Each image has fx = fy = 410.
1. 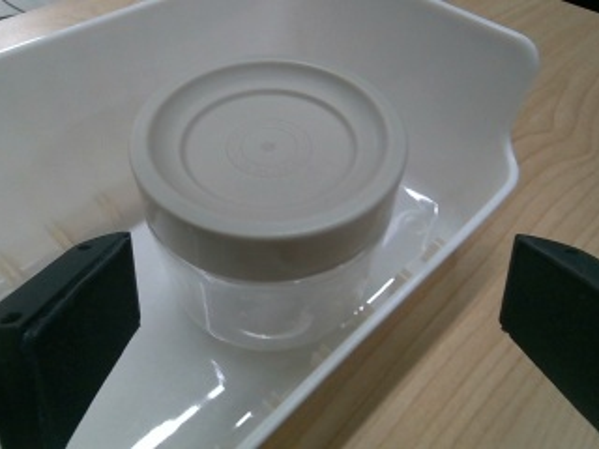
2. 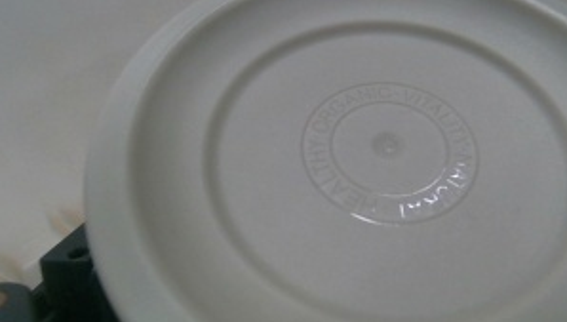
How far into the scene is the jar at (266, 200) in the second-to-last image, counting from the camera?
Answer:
0.105m.
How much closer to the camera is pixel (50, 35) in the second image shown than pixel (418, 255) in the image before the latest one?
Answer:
0.086m.
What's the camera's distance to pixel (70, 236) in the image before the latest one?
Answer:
0.186m.
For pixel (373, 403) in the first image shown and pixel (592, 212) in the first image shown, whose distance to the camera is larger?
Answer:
Pixel (592, 212) in the first image shown.
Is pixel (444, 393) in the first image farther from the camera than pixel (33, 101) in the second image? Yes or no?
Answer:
Yes.
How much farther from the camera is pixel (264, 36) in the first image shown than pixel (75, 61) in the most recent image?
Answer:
0.084m.
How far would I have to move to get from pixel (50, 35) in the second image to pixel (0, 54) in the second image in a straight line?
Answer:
0.012m.
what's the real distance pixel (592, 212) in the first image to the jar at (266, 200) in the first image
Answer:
0.206m.
